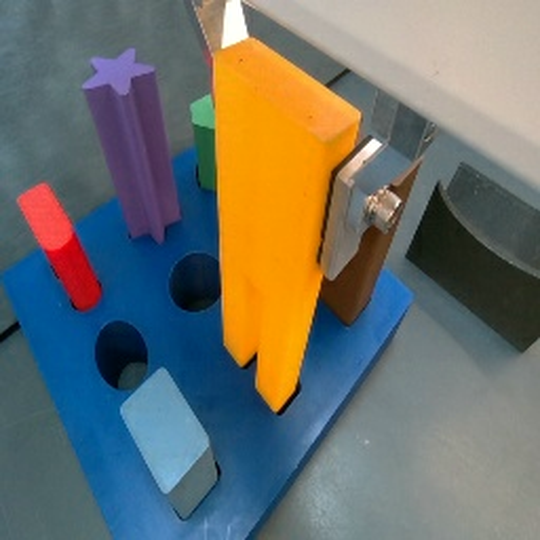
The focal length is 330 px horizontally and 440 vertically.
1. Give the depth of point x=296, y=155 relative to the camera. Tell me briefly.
Somewhere near 10.9 centimetres.
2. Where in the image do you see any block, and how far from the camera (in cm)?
x=285, y=211, 12.4 centimetres
